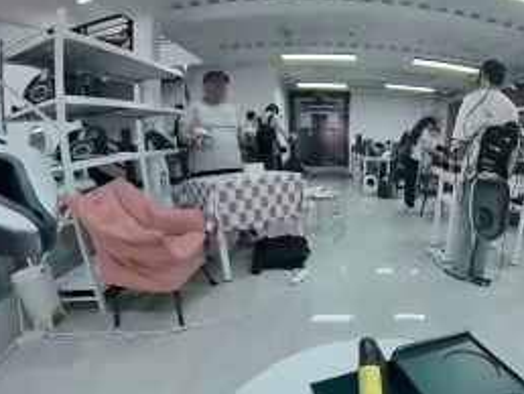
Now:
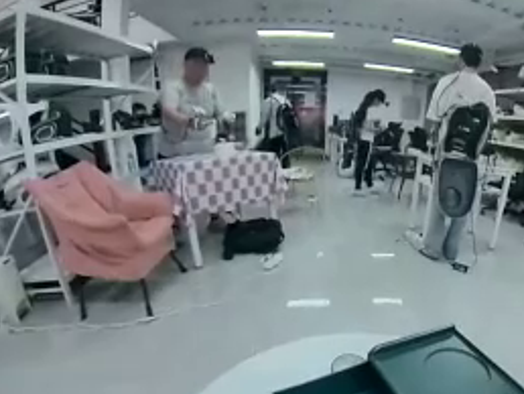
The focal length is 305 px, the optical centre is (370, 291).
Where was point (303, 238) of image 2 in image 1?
[328, 254]
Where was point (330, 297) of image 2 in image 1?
[353, 312]
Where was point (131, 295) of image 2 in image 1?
[163, 305]
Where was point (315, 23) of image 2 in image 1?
[338, 46]
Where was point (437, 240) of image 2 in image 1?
[464, 259]
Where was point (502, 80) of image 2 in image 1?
[521, 97]
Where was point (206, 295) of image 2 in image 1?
[235, 307]
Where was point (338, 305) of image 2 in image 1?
[361, 320]
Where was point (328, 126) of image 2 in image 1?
[351, 146]
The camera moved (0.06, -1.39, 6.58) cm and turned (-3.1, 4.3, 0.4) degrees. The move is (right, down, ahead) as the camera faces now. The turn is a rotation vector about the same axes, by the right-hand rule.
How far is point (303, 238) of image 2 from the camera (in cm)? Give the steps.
Match in image 1: (328, 254)
Lens distortion: small
With the camera's turn undone = (328, 254) rotated by (3.1, -4.3, -0.4) degrees = (304, 237)
Shift in x = 304 - 303 = 1 px, too small to triangulate
Estimated depth ≈ 294.8 cm
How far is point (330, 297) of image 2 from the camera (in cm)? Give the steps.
Match in image 1: (353, 312)
Lens distortion: small
With the camera's turn undone = (353, 312) rotated by (3.1, -4.3, -0.4) degrees = (330, 296)
Shift in y = 296 - 297 = -1 px, too small to triangulate
Estimated depth ≈ 204.5 cm
